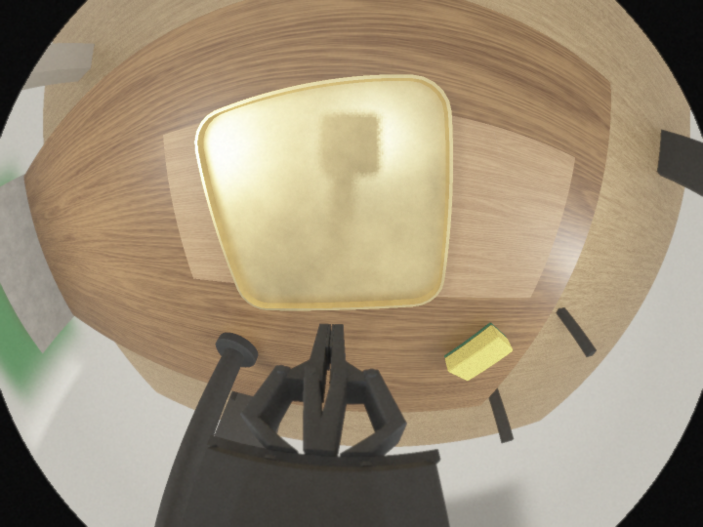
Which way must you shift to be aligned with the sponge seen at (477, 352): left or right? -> right
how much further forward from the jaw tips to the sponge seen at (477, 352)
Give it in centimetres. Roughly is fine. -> 12 centimetres
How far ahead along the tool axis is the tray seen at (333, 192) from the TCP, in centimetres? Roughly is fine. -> 14 centimetres
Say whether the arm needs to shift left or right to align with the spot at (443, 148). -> right
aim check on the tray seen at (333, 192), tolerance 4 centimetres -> no
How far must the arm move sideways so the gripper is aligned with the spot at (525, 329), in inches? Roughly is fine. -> right: 14 inches
